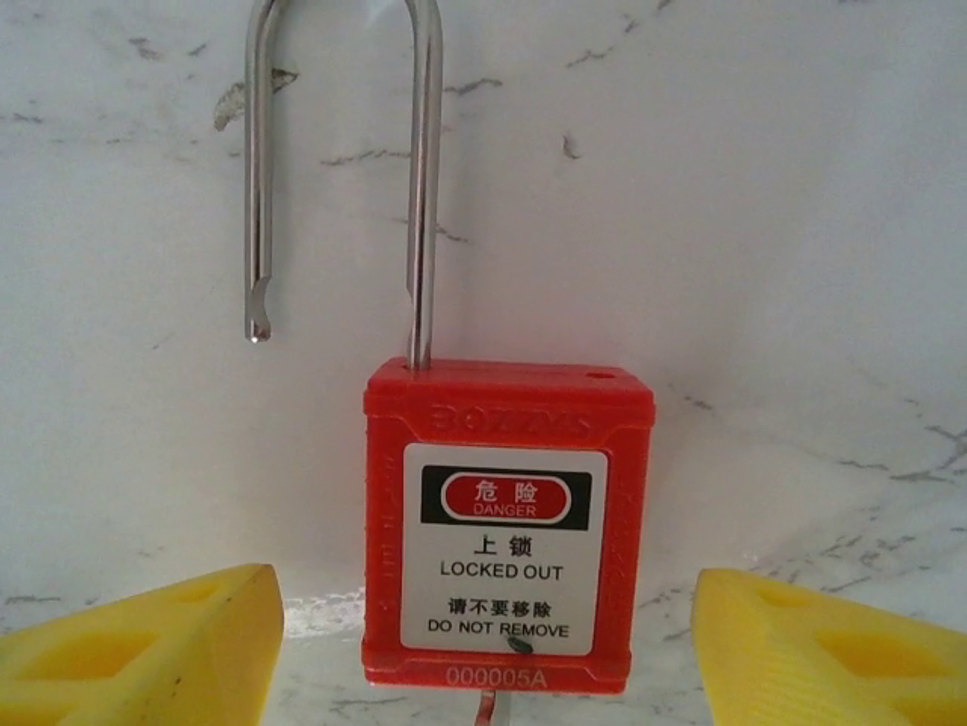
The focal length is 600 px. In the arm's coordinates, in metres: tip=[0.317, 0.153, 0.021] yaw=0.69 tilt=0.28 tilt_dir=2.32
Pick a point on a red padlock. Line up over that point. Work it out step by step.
Red padlock: pixel (506, 530)
Spot straight below the gripper: (486, 597)
Gap right in the picture: about 0.003 m
Gap up in the picture: about 0.016 m
Picture right, in the arm's axes = (cos(yaw), sin(yaw)) = (cos(0.69), sin(0.69)) = (0.771, 0.637)
Picture up, in the arm's axes = (-sin(yaw), cos(yaw)) = (-0.637, 0.771)
Move = gap right * picture right + gap up * picture up = 0.003 * (0.771, 0.637) + 0.016 * (-0.637, 0.771) = (-0.008, 0.014) m
New position = tip + move = (0.317, 0.153) + (-0.008, 0.014) = (0.309, 0.167) m
Distance to move = sqrt((-0.008)^2 + 0.014^2) = 0.016 m
Already lined up (within 0.02 m)? 0.016 < 0.02, so yes
